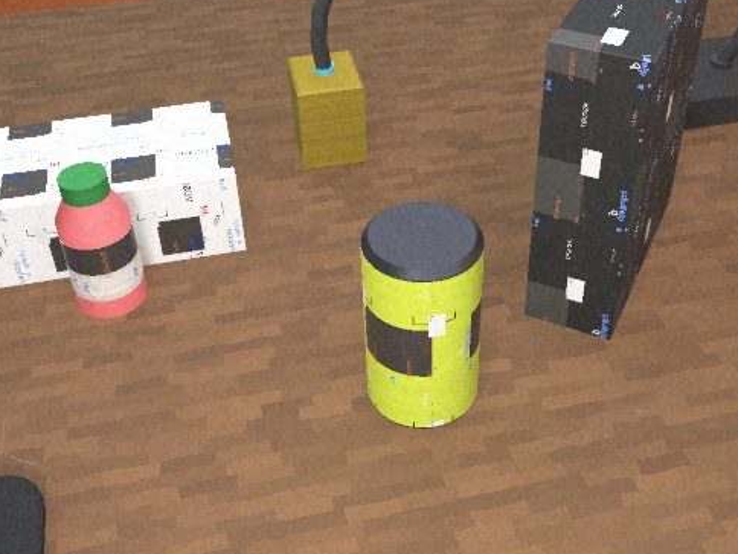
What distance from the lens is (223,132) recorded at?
70.9cm

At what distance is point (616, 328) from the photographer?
0.640m

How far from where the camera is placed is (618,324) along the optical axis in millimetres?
643

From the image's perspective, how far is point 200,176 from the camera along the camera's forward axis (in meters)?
0.669

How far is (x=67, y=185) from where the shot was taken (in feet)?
2.002

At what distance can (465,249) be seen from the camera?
0.516m

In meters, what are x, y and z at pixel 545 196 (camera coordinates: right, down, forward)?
(0.104, -0.048, 0.584)

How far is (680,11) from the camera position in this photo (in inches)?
21.23

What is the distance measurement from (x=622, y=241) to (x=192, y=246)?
0.298 metres

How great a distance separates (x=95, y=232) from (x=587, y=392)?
317mm

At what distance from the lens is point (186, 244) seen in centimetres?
69.9

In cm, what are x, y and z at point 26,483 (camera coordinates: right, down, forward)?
(-18.6, 11.1, 55.6)

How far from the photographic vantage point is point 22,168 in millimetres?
683

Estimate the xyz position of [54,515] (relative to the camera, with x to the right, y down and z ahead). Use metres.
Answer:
(-0.169, 0.128, 0.552)
